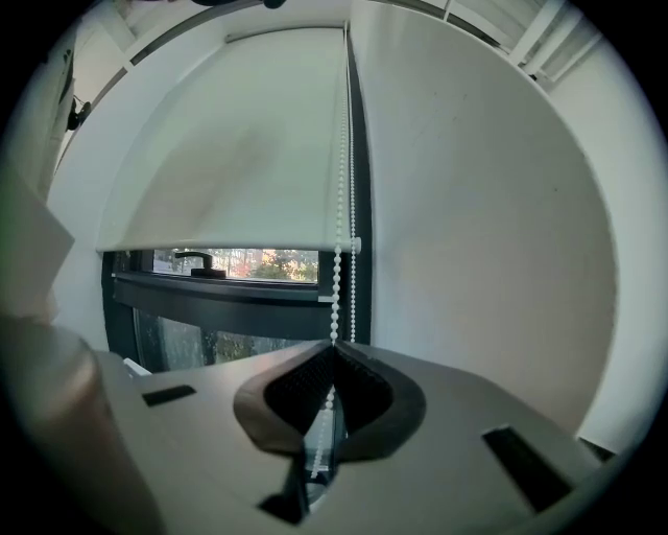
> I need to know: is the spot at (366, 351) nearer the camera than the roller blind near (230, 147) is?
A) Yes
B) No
A)
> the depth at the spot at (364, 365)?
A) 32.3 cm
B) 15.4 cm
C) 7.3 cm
C)
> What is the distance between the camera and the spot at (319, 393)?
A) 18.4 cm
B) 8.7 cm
B)
